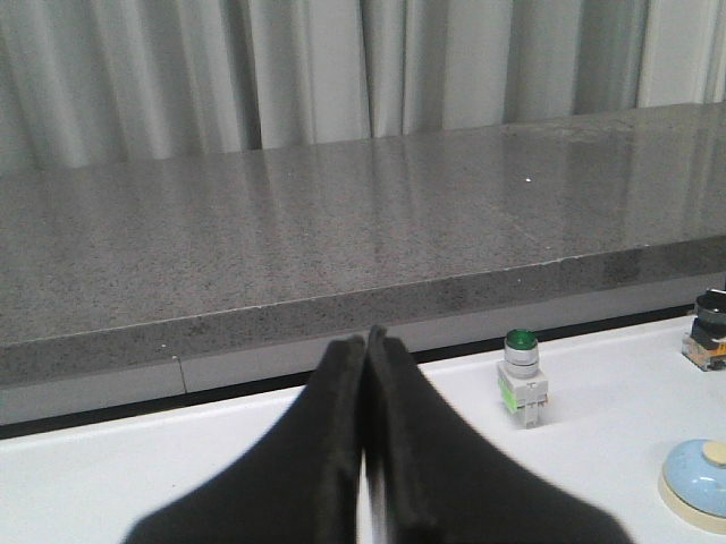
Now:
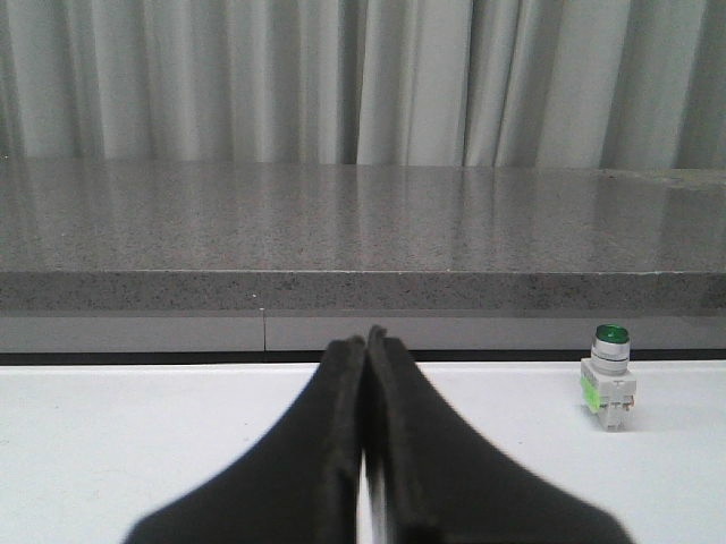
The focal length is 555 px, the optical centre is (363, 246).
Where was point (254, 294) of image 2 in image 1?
[163, 344]
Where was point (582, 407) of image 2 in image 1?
[501, 404]
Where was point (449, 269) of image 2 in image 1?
[362, 286]
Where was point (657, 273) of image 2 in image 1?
[559, 260]
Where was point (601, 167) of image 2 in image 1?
[505, 122]
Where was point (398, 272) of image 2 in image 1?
[312, 299]
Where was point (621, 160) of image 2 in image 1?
[523, 109]
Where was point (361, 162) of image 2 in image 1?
[267, 146]
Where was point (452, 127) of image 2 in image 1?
[355, 100]
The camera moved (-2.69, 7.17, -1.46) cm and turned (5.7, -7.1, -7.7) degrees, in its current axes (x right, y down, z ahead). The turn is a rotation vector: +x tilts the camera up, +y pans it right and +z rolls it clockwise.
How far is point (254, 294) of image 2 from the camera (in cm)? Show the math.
Same point in image 1: (163, 344)
Lens distortion: small
Corrected for the turn = (163, 344) rotated by (-5.7, 7.1, 7.7) degrees = (220, 374)
Disparity in y = 374 − 294 = 80 px
Pixels from centre = 374 − 246 = 128 px
Depth = (focal length × move down − pixels from centre × move ahead) ÷ disparity = (555 × 7.17 − 128 × (-1.46)) ÷ 80 = (3979.35 − (-186.88)) ÷ 80 = 4166.23 ÷ 80 = 52.1 cm
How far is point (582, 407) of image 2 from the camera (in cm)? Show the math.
Same point in image 1: (501, 404)
Lens distortion: small
Corrected for the turn = (501, 404) rotated by (-5.7, 7.1, 7.7) degrees = (555, 496)
Disparity in y = 496 − 407 = 89 px
Pixels from centre = 496 − 246 = 250 px
Depth = (focal length × move down − pixels from centre × move ahead) ÷ disparity = (555 × 7.17 − 250 × (-1.46)) ÷ 89 = (3979.35 − (-365)) ÷ 89 = 4344.35 ÷ 89 = 48.8 cm
